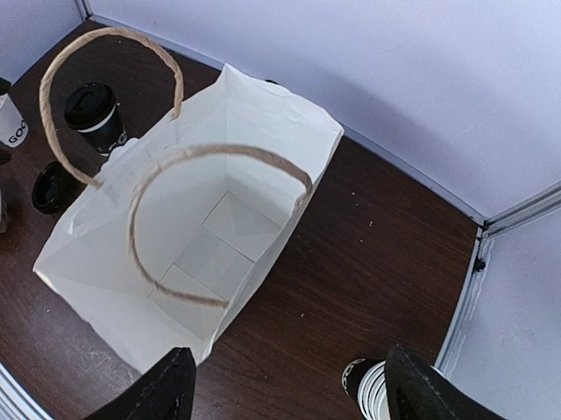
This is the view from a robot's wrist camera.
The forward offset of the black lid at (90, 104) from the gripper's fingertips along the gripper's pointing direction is 0.319 m.
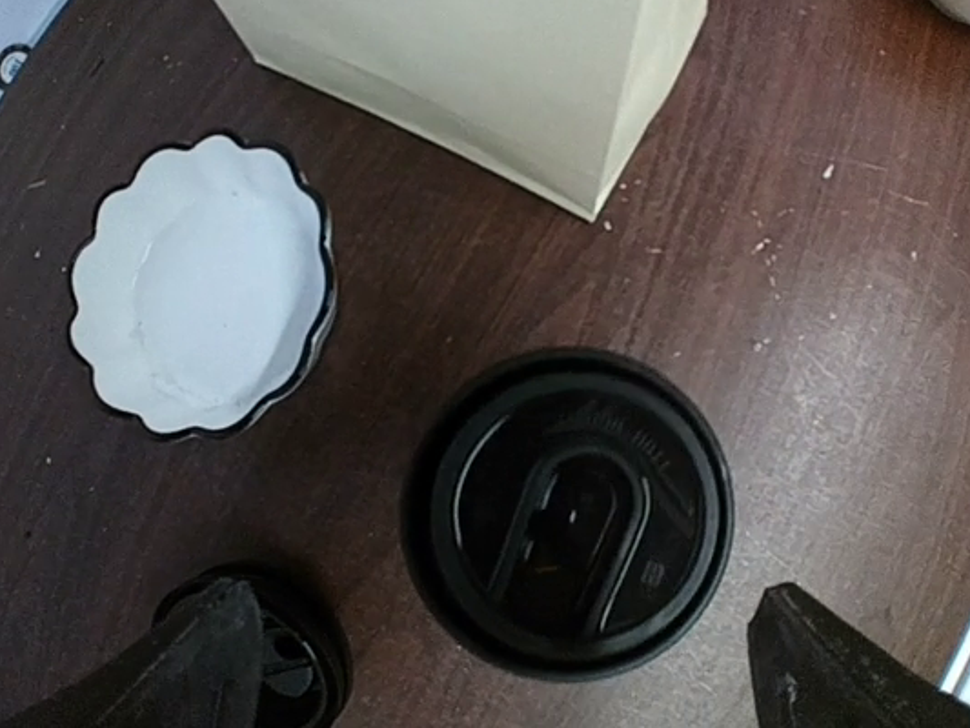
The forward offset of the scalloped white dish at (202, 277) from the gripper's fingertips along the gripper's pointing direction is 0.195 m.
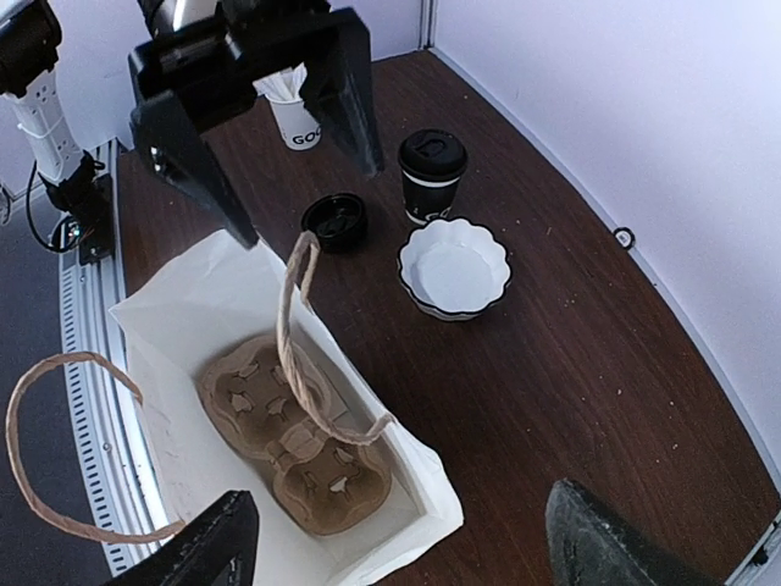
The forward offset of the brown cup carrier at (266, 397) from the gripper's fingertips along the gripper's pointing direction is 0.247 m.
